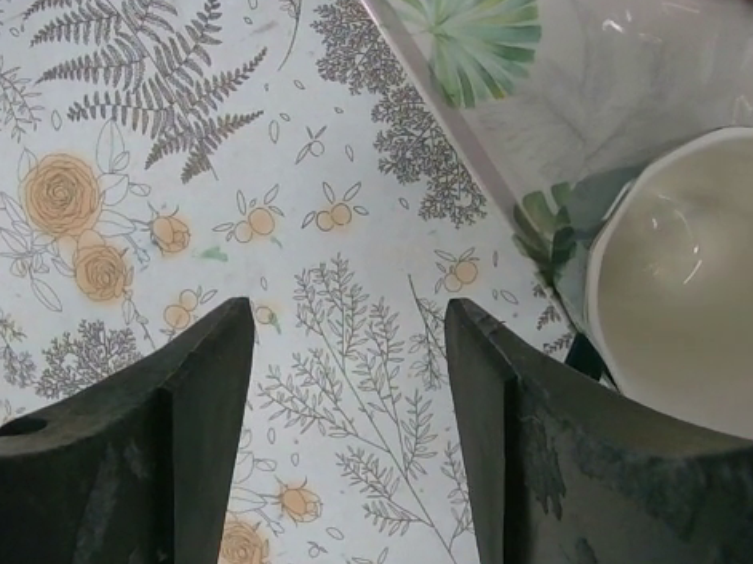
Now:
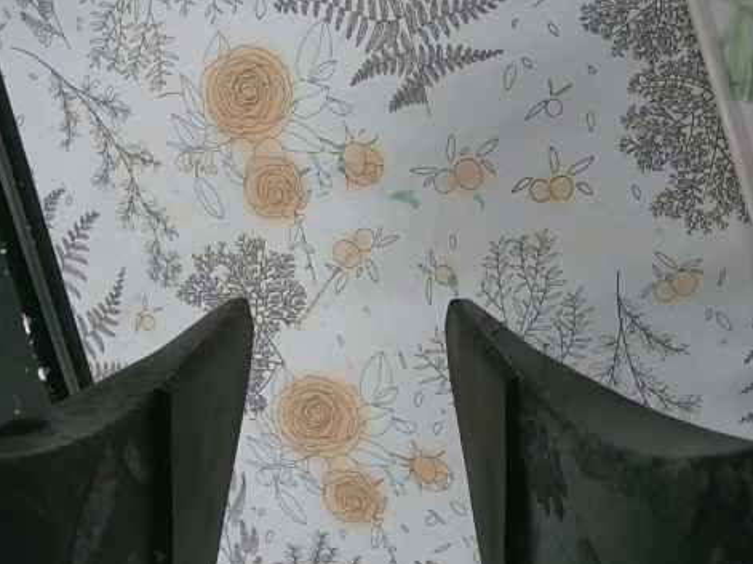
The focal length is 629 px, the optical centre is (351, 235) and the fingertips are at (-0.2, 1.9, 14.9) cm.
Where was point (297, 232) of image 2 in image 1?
[129, 307]
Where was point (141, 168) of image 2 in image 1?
out of view
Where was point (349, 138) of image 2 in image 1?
[154, 214]
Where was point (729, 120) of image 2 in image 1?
[448, 128]
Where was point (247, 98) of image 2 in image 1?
[61, 199]
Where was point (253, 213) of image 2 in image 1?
[87, 299]
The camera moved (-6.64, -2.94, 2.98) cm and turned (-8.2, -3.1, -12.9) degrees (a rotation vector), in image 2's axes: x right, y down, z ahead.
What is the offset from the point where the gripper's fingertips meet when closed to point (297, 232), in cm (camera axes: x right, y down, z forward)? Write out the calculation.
Same point in image 1: (129, 307)
Lens distortion: small
Corrected for the turn = (129, 307) rotated by (8.2, 3.1, 12.9) degrees = (166, 170)
Parallax in x = 166 - 297 = -131 px
Pixels from centre = 166 - 351 = -185 px
Depth = (focal length × move right - pixels from centre × move ahead) / parallax = (629 × (-6.64) - (-185) × 2.98) / (-131) = (-4176.56 - (-551.3)) / (-131) = -3625.26 / (-131) = 27.7 cm
Right of the camera = (x - centre x) × depth / focal length = (297 - 351) × 27.7 / 629 = -2.4 cm
Down from the camera = (y - centre y) × depth / focal length = (232 - 235) × 27.7 / 629 = -0.1 cm
Offset = (right, down, depth) - fingertips = (-2.4, -0.1, 27.7) - (-0.2, 1.9, 14.9) = (-2.2, -2.0, 12.8) cm
If I closed now, would that point be between the fingertips? no
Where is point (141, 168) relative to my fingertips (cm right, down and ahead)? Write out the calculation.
Same point in image 1: out of view, so can't triangulate
Estimated depth ≈ 28.1 cm
Right of the camera = (x - centre x) × depth / focal length = (141 - 351) × 28.1 / 629 = -9.4 cm
Down from the camera = (y - centre y) × depth / focal length = (168 - 235) × 28.1 / 629 = -3.0 cm
Offset = (right, down, depth) - fingertips = (-9.4, -3.0, 28.1) - (-0.2, 1.9, 14.9) = (-9.2, -4.9, 13.2) cm
If I closed now, would that point be between the fingertips? no
